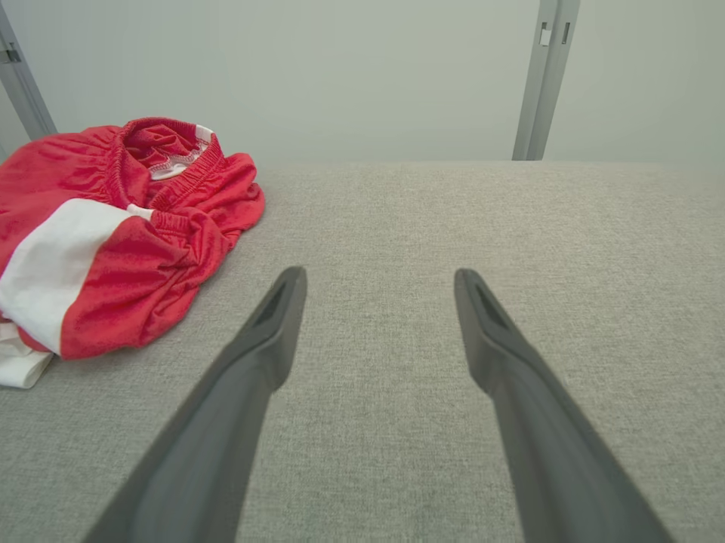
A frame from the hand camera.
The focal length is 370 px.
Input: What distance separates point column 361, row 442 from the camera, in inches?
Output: The depth is 7.2 inches.
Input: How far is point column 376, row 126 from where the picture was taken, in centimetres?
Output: Approximately 74.0 centimetres.
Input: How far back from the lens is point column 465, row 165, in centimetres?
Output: 44.7 centimetres from the camera.
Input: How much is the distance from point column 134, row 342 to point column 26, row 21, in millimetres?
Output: approx 825 millimetres
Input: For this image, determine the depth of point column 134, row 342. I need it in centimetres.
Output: I'd say 21.9 centimetres.
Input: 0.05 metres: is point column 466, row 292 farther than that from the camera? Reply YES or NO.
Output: YES
